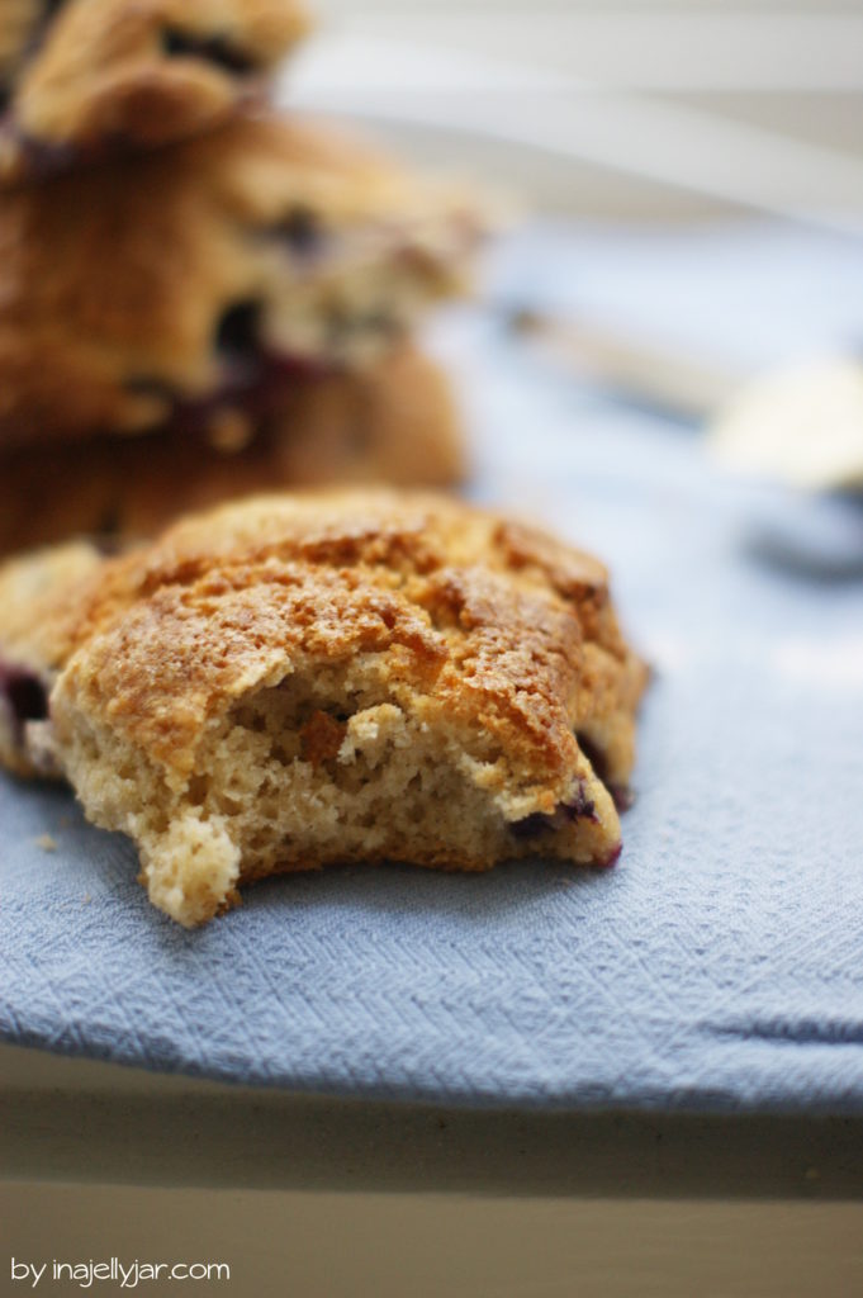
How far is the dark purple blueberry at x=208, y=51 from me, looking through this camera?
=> Approx. 25.2 centimetres
